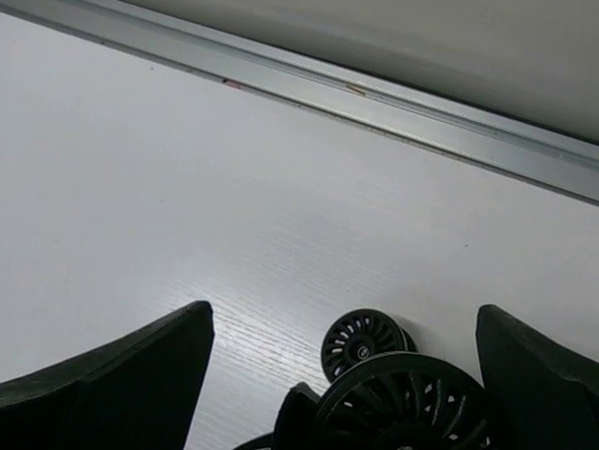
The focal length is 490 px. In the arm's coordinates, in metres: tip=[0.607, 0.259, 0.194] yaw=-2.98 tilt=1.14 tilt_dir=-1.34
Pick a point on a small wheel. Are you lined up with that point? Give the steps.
Small wheel: pixel (362, 334)
Where the gripper would land, going straight down: (378, 345)
Offset right in the picture: about -0.010 m
Offset up in the picture: about 0.006 m
Picture right, in the arm's axes = (cos(yaw), sin(yaw)) = (cos(-2.98), sin(-2.98)) = (-0.987, -0.161)
Picture up, in the arm's axes = (-sin(yaw), cos(yaw)) = (0.161, -0.987)
Move = offset right * picture right + offset up * picture up = -0.010 * (-0.987, -0.161) + 0.006 * (0.161, -0.987) = (0.011, -0.004) m
Goal = tip + move = (0.607, 0.259) + (0.011, -0.004) = (0.618, 0.255) m
Distance to move = sqrt(0.011^2 + (-0.004)^2) = 0.012 m
Lined up (within 0.02 m)? 0.012 < 0.02, so yes
